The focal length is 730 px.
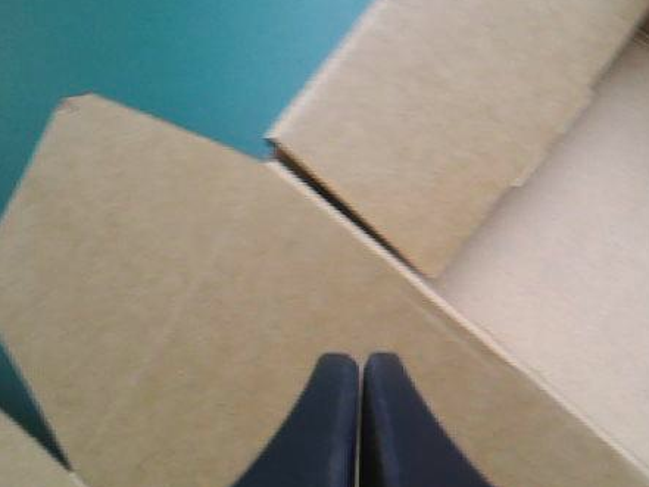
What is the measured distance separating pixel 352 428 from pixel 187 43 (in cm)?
35.4

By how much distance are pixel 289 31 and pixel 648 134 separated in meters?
0.200

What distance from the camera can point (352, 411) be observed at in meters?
0.100

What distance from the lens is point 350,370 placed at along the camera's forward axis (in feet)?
0.366

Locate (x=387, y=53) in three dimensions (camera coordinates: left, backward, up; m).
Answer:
(-0.025, -0.287, 0.076)

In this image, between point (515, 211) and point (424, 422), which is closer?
point (424, 422)

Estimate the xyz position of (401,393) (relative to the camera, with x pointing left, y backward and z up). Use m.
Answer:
(-0.011, -0.104, -0.021)

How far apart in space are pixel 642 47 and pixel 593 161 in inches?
2.63

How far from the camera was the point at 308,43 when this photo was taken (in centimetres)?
40.3

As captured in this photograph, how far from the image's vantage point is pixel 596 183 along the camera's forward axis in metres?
0.366

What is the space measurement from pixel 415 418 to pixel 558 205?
0.294 m

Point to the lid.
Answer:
(174,278)

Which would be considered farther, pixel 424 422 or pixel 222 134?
pixel 222 134

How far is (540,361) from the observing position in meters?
0.355

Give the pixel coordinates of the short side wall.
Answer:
(470, 86)

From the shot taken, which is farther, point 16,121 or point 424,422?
point 16,121

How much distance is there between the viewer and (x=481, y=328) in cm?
36.0

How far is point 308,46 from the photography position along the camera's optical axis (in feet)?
1.320

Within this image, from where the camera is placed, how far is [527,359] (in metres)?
0.354

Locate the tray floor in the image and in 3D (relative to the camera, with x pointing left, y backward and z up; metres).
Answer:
[646,308], at (-0.157, -0.352, -0.031)
